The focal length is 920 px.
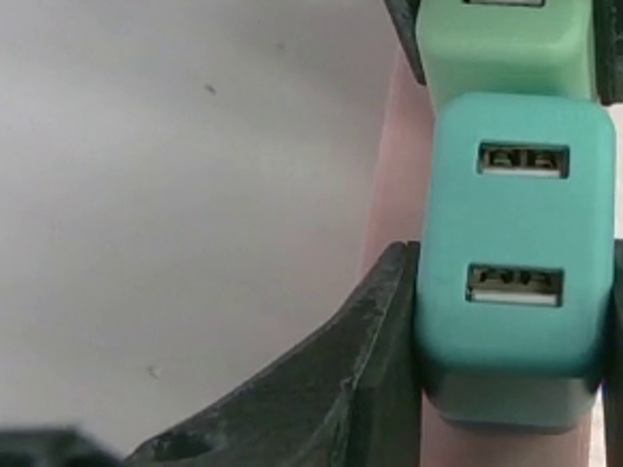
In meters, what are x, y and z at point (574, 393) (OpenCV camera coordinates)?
(0.034, 0.021, 0.117)

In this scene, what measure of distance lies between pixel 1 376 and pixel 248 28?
0.10m

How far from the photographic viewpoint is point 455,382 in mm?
120

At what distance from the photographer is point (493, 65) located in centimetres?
12.9

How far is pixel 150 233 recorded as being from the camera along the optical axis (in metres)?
0.22

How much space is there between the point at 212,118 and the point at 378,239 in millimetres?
79

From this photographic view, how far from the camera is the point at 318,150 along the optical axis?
22.8 centimetres

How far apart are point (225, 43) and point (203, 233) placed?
2.07 inches

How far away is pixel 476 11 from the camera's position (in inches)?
5.10

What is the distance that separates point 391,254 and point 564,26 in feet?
0.14

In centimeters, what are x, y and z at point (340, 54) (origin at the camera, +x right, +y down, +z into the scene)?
(0.8, -4.6, 23.9)

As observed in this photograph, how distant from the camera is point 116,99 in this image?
239 mm

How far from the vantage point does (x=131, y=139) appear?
0.23 m

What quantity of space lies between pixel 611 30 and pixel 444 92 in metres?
0.03

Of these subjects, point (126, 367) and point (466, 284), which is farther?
point (126, 367)

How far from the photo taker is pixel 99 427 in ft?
0.68

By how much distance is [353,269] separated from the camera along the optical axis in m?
0.21

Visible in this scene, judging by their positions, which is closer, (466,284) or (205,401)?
(466,284)

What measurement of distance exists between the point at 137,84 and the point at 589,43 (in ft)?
0.45

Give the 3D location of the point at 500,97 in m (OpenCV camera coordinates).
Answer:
(0.026, -0.019, 0.126)
